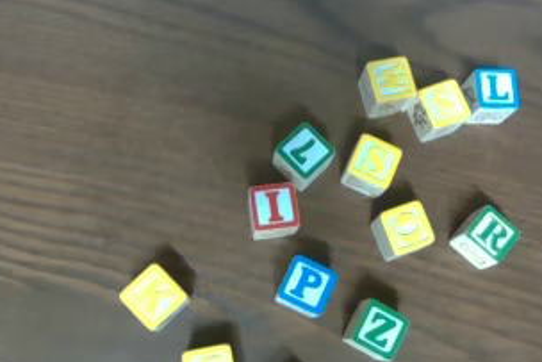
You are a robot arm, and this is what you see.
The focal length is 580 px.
> How wide is the yellow block at [152, 296], for grasping purposes? Roughly is fine. Tell me briefly.
Around 0.03 m across.
